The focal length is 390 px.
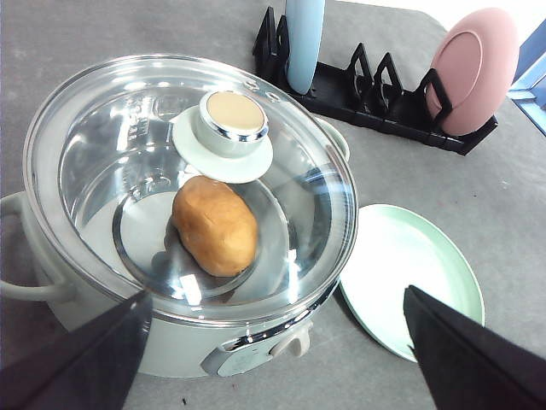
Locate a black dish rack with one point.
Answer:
(375, 94)

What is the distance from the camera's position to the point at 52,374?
3.06 inches

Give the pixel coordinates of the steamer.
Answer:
[187, 347]

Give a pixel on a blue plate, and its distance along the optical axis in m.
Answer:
(304,42), 0.484 m

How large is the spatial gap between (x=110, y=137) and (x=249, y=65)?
35.9 cm

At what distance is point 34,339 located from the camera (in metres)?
0.309

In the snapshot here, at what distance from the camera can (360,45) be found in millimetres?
656

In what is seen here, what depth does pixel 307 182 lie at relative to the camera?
37.4 cm

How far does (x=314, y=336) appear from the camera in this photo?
40.3 cm

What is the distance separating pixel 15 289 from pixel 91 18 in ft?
1.559

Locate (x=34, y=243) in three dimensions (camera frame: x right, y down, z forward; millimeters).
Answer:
(-150, 23, 235)

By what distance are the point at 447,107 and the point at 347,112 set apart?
170mm

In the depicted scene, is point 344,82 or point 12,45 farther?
point 344,82

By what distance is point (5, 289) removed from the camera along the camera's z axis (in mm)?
214

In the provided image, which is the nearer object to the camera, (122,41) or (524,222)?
(122,41)

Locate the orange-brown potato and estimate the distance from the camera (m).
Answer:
[215,227], 0.313 m

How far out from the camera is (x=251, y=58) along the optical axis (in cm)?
64.4

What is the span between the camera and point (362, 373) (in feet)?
1.308

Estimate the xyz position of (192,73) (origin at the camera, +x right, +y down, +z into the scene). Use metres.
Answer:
(-0.082, -0.117, 0.349)

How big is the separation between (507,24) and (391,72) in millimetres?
181

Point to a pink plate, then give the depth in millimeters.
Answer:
(473,68), 596 millimeters

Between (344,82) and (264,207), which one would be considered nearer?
(264,207)

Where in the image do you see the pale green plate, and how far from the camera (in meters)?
(410,265), 0.509 meters
